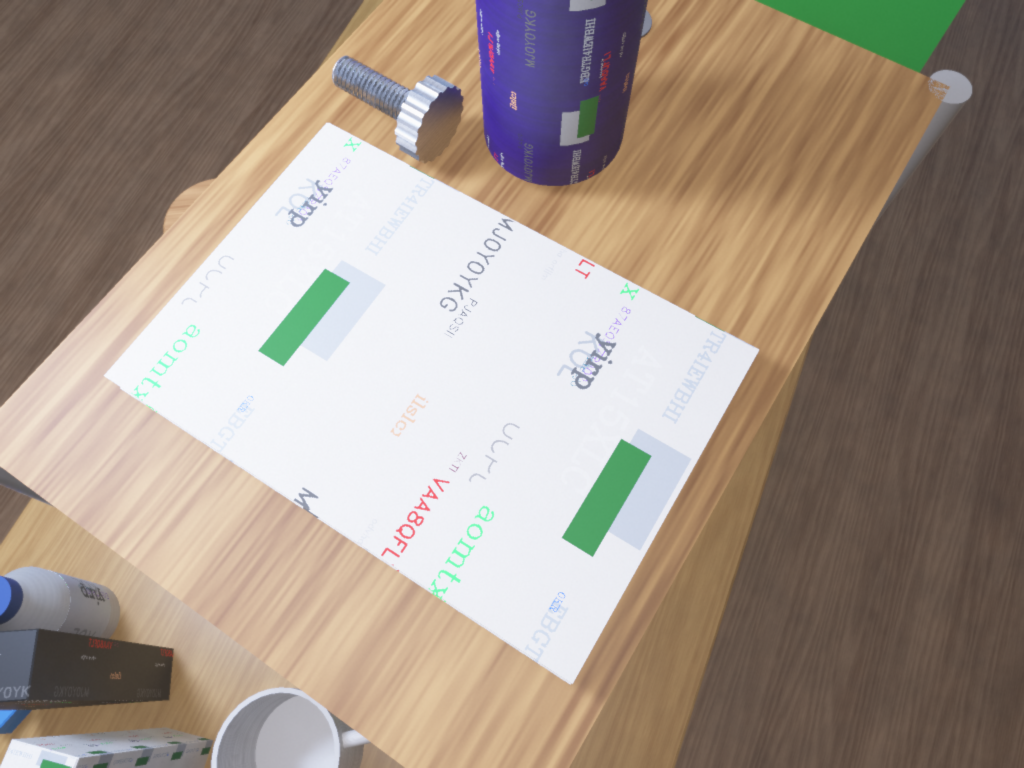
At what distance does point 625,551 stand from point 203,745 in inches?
16.19

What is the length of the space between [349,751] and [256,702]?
69 millimetres

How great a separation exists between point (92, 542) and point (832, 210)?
585 mm

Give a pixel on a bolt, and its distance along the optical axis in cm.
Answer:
(414,109), 35.2 cm

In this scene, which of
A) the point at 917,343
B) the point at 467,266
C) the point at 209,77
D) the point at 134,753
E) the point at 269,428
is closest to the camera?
the point at 269,428

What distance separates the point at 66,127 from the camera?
5.023 ft

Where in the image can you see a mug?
(286, 734)

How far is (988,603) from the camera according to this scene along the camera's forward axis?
46.48 inches

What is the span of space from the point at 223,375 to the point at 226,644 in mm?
348

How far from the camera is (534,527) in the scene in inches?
11.91

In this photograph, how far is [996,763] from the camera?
3.610ft

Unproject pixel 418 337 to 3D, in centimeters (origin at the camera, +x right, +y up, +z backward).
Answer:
(-4.0, 2.0, -33.3)

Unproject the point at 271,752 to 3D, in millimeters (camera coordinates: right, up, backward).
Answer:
(-172, -264, -564)

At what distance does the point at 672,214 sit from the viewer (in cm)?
37.2

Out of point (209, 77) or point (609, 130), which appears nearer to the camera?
point (609, 130)

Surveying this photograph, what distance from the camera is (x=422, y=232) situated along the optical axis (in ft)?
1.16

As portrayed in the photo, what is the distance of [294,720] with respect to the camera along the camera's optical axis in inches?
22.50

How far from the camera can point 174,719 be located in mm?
576

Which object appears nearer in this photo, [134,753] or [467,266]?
[467,266]
